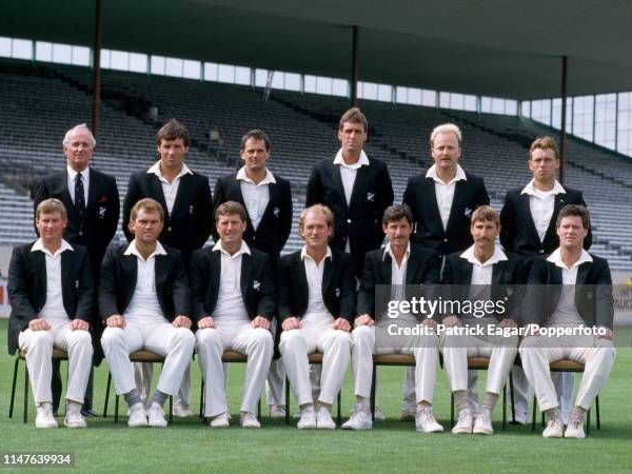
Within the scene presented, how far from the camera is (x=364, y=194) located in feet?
25.8

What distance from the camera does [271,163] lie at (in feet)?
101

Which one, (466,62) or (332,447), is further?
(466,62)

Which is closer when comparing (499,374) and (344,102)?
(499,374)

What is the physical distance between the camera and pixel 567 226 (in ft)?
23.5

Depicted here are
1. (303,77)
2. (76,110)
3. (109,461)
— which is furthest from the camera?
(303,77)

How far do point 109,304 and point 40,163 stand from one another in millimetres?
19455

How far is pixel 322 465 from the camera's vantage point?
18.3 feet

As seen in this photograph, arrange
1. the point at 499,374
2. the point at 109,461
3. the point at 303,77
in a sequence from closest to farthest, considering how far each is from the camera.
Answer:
the point at 109,461, the point at 499,374, the point at 303,77

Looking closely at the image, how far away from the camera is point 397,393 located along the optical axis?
395 inches

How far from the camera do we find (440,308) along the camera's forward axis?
7.40 metres

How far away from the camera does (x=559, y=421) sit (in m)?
6.93

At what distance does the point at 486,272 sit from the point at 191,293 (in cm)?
193

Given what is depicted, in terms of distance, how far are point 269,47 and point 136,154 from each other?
504 centimetres

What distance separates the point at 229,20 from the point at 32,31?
21.9 ft

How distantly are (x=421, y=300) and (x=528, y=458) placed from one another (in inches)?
69.6

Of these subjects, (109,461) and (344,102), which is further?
(344,102)

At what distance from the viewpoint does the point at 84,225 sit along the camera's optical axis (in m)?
7.82

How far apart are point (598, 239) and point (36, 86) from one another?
16.3m

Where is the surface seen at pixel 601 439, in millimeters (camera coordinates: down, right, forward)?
(1225, 1727, 6846)

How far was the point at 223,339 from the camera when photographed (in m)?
7.24

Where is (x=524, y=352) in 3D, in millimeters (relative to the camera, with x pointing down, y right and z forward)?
(715, 1289, 7022)

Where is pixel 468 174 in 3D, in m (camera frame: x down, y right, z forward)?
(-0.43, 1.04, 7.77)
